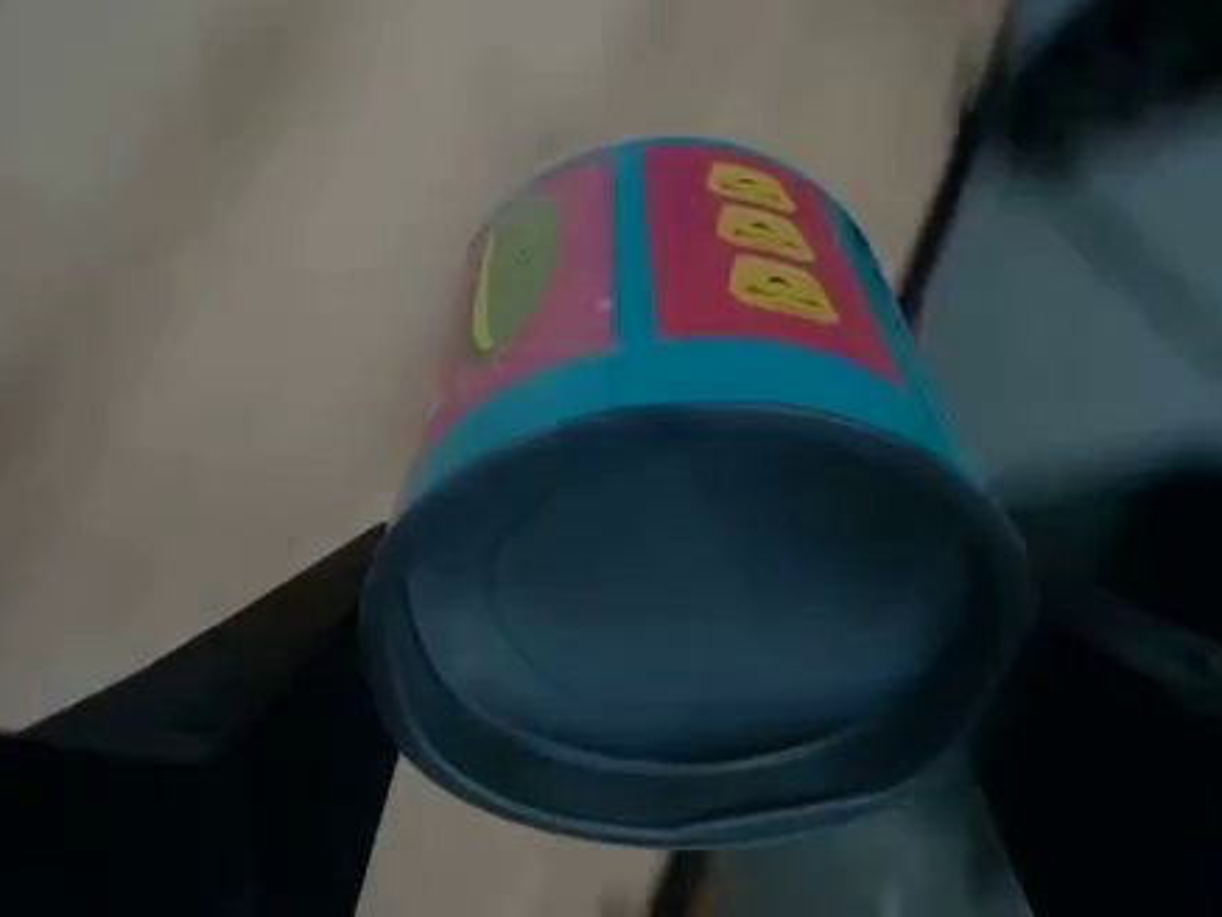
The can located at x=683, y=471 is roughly 6 cm across.
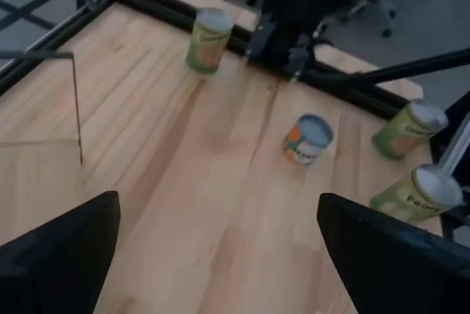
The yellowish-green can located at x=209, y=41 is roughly 6 cm across.
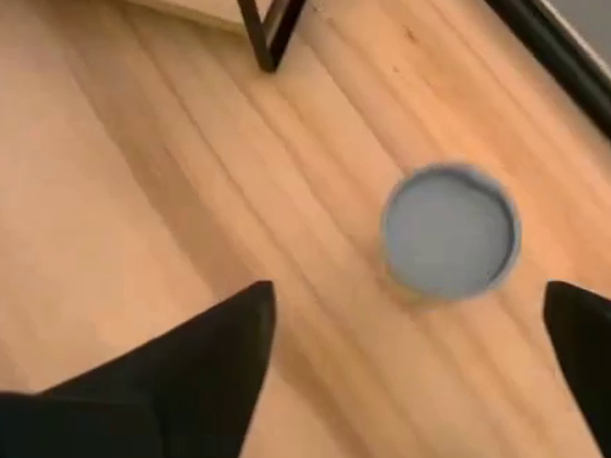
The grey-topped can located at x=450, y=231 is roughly 6 cm across.
